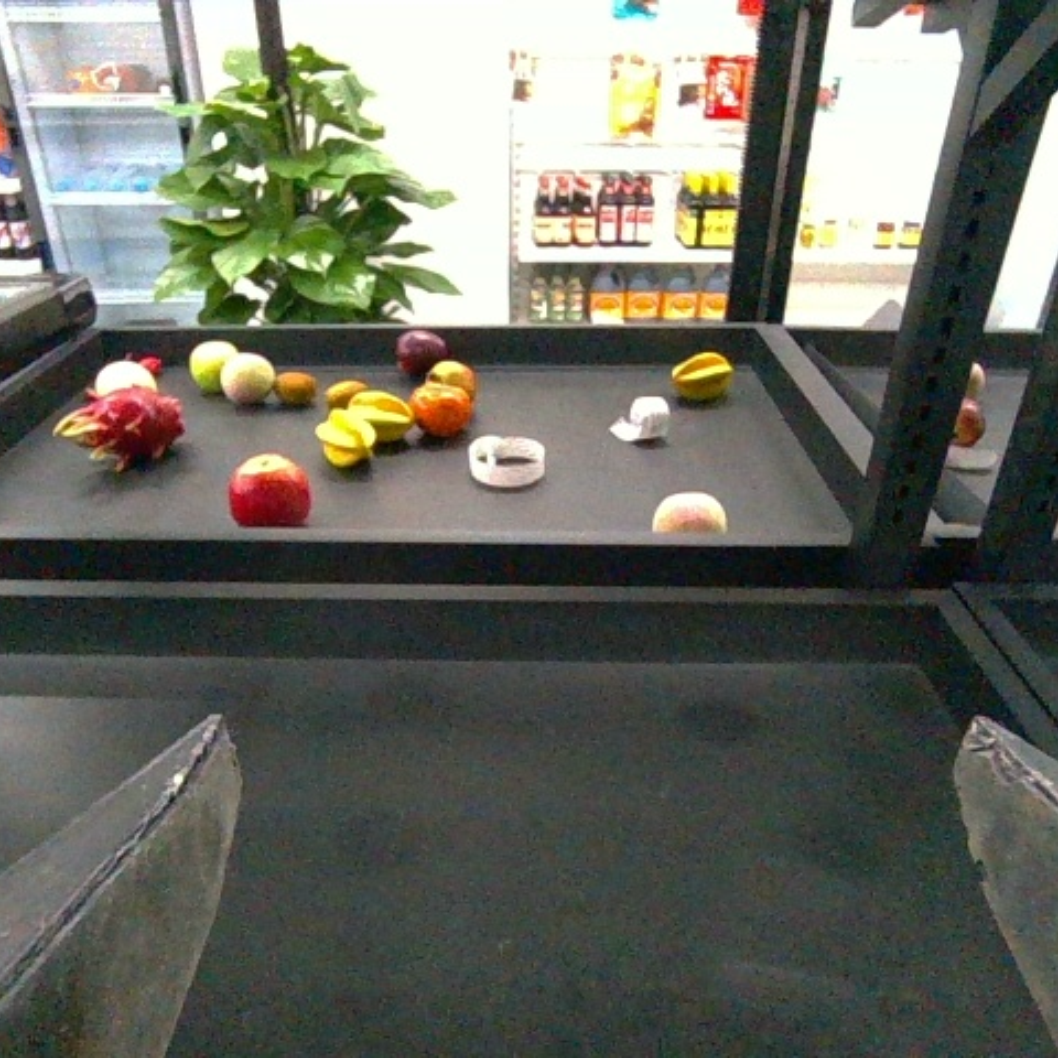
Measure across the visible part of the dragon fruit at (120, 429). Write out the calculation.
True span ≈ 14.6 cm
Edges: (73, 440), (181, 416)
Apparent span = sqrt((181 - 73)^2 + (440 - 416)^2) = 111 px
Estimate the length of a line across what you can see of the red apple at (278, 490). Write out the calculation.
True span ≈ 9.0 cm
Edges: (230, 490), (309, 490)
Apparent span = 309 - 230 = 79 px
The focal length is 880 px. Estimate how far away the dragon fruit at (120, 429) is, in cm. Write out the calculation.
Depth = focal length * true span / apparent span = 880 * 14.6 / 111 = 115.7 cm
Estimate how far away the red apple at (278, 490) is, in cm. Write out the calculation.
Depth = focal length * true span / apparent span = 880 * 9.0 / 79 = 100.3 cm
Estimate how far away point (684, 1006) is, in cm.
53.3
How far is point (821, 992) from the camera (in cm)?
53.8
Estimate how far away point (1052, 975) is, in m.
0.082
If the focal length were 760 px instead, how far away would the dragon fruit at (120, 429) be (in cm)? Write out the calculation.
Depth = focal length * true span / apparent span = 760 * 14.6 / 111 = 100.0 cm
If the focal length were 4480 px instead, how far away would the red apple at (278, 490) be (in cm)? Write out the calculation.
Depth = focal length * true span / apparent span = 4480 * 9.0 / 79 = 510.4 cm
